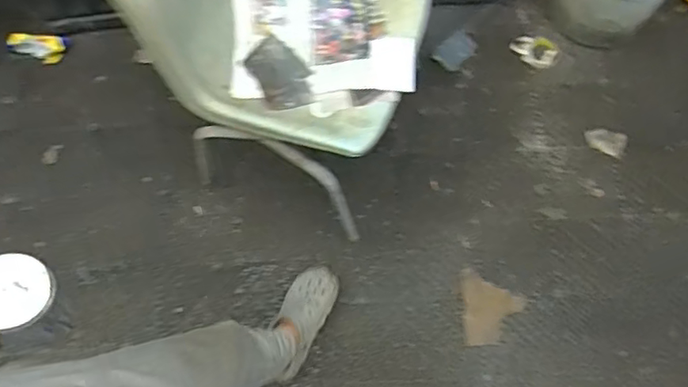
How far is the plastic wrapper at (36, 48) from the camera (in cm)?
154.6
